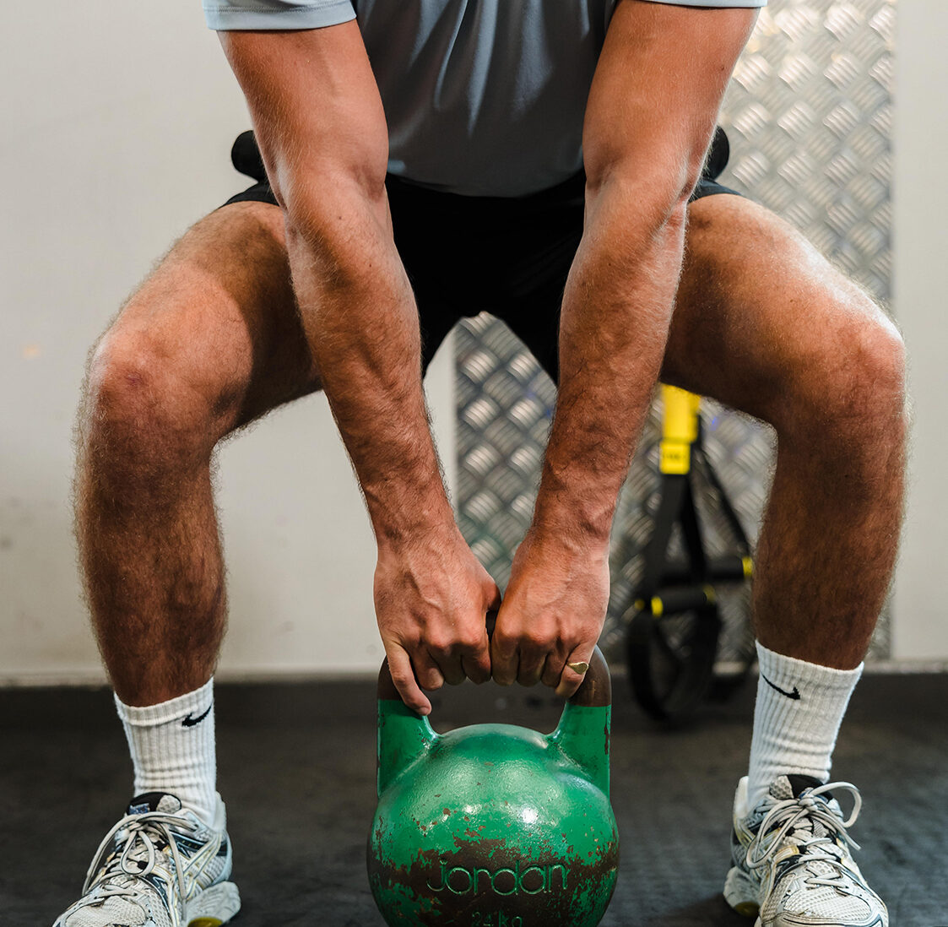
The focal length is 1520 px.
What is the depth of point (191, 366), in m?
1.239
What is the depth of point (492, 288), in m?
1.447
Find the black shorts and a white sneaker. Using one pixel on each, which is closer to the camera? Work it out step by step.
Black shorts: pixel (483, 250), depth ≈ 142.7 cm
White sneaker: pixel (159, 871), depth ≈ 122.7 cm
Depths: 122.7 < 142.7
Closer: white sneaker
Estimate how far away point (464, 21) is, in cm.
131.5
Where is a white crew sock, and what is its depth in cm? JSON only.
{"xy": [794, 719], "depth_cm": 132.4}
